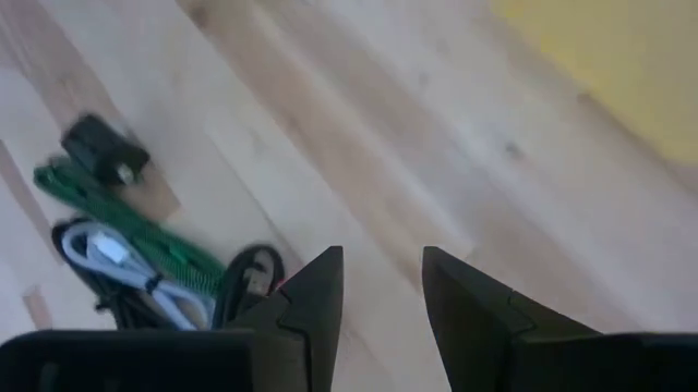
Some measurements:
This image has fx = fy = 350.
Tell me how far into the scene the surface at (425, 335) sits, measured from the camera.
207 millimeters

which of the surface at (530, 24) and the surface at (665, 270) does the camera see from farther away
the surface at (530, 24)

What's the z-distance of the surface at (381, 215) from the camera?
225 millimeters

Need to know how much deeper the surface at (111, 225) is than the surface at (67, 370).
199 millimeters

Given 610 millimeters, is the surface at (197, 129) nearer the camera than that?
yes

